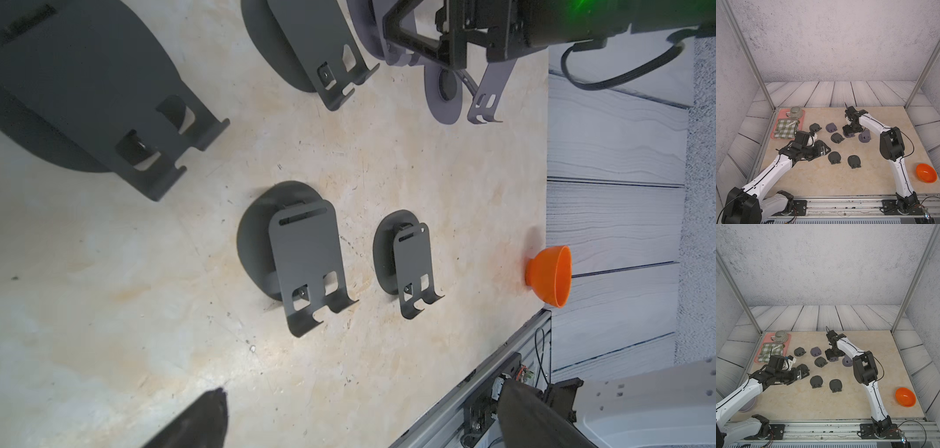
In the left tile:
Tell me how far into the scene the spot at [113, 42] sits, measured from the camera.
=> 142 millimeters
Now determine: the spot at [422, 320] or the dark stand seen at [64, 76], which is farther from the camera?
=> The spot at [422, 320]
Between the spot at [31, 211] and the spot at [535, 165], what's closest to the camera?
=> The spot at [31, 211]
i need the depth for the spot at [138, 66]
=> 148 millimeters
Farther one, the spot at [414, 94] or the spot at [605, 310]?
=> The spot at [605, 310]
